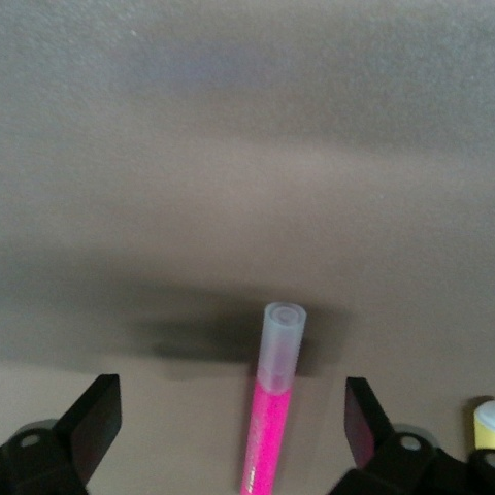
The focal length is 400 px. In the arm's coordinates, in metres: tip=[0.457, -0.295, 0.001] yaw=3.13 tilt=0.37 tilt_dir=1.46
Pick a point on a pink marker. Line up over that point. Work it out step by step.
Pink marker: pixel (270, 419)
Where the gripper would land: (234, 386)
Offset right in the picture ≈ 0.016 m
Offset up in the picture ≈ -0.010 m
Picture right, in the arm's axes = (cos(yaw), sin(yaw)) = (cos(3.13), sin(3.13)) = (-1.000, 0.012)
Picture up, in the arm's axes = (-sin(yaw), cos(yaw)) = (-0.012, -1.000)
Move = offset right × picture right + offset up × picture up = 0.016 × (-1.000, 0.012) + (-0.010) × (-0.012, -1.000) = (-0.016, 0.010) m
Goal = tip + move = (0.457, -0.295) + (-0.016, 0.010) = (0.441, -0.285) m
Distance to move = √((-0.016)² + 0.010²) = 0.019 m
Lined up already (within 0.02 m)? 0.019 < 0.02, so yes
